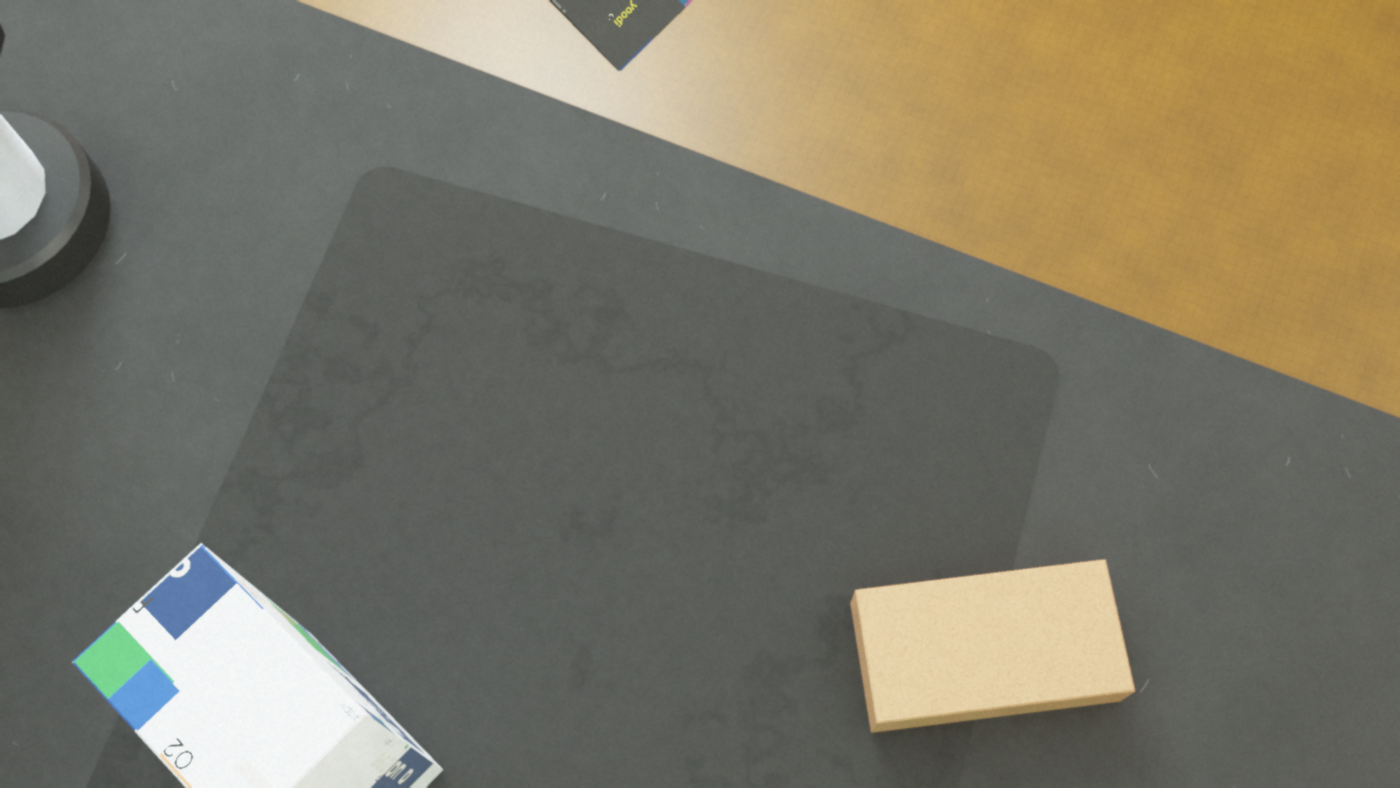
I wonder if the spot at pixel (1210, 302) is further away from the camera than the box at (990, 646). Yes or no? Yes
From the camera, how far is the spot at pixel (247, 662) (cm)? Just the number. 55.2
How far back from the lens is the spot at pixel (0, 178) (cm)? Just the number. 72.8
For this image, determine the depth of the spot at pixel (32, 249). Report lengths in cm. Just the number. 75.7
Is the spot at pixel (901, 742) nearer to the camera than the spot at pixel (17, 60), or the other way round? spot at pixel (901, 742)
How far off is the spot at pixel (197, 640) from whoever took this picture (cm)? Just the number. 55.5
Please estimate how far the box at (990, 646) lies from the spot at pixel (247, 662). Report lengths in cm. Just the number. 32.7
